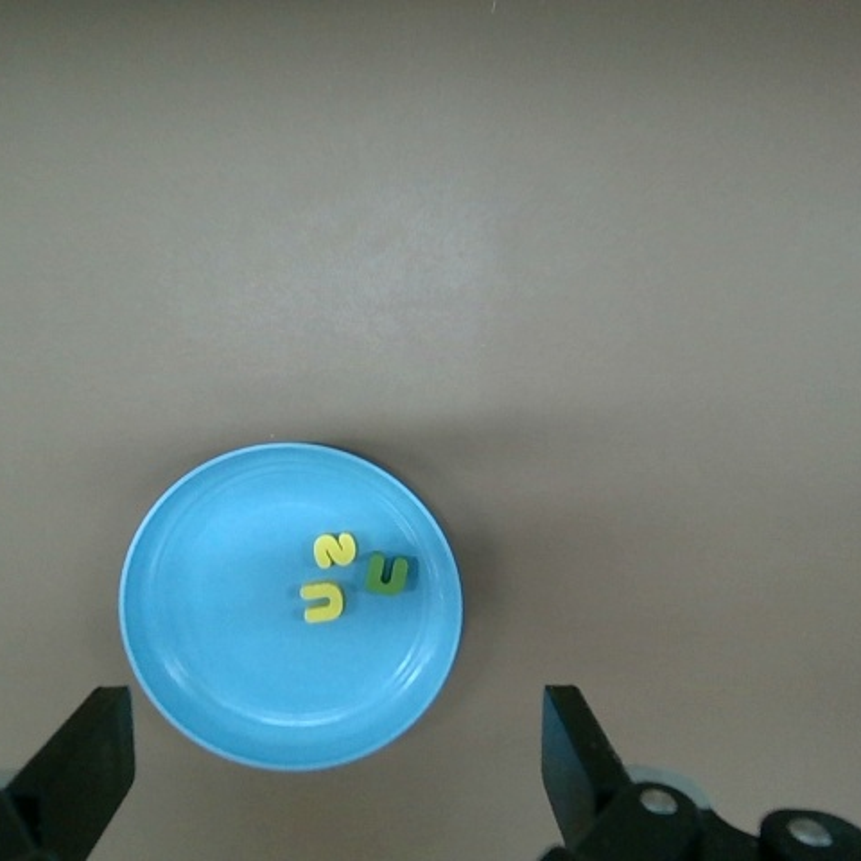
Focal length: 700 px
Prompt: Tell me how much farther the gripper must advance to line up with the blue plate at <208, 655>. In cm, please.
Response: 25.0 cm

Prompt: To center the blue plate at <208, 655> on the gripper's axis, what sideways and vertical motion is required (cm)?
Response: Left 9.7 cm; down 9.2 cm

